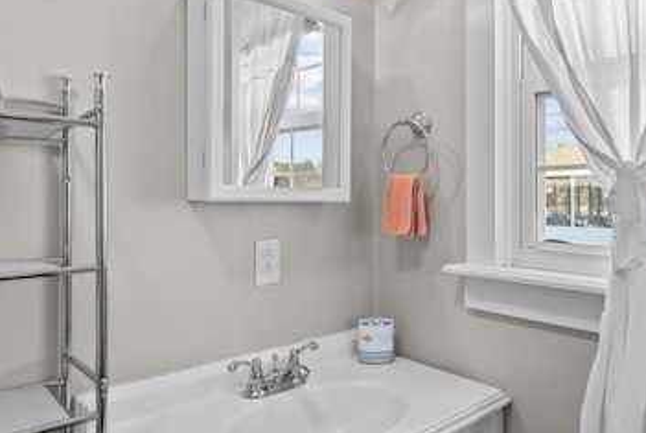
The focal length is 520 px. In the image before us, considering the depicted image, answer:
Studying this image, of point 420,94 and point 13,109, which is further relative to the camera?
point 420,94

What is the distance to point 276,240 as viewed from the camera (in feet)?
5.16

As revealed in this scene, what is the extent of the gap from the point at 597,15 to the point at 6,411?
1406mm

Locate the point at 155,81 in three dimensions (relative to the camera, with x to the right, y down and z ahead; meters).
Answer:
(-0.40, -0.34, 1.36)

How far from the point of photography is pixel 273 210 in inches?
61.5

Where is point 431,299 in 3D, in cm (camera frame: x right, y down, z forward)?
(34, 26, 160)

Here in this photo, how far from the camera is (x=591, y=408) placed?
988mm

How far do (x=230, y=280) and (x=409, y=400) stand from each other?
58 centimetres

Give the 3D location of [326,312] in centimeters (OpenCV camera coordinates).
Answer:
(2, 30, 168)

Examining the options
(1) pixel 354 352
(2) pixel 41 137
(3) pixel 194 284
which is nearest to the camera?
(2) pixel 41 137

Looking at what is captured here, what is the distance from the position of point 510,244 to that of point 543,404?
43 cm

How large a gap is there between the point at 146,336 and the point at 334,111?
2.58ft

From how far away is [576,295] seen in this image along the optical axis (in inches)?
46.2

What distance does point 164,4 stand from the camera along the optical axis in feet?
4.49

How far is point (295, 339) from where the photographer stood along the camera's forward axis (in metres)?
1.62

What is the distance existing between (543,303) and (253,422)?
0.78m

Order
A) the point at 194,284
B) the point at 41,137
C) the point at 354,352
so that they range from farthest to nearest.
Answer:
1. the point at 354,352
2. the point at 194,284
3. the point at 41,137

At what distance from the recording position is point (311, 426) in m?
1.41

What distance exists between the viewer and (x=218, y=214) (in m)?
1.46

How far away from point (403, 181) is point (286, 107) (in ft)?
1.33

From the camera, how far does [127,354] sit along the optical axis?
135 cm

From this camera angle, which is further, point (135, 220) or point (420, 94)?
point (420, 94)

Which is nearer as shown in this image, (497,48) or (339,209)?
(497,48)
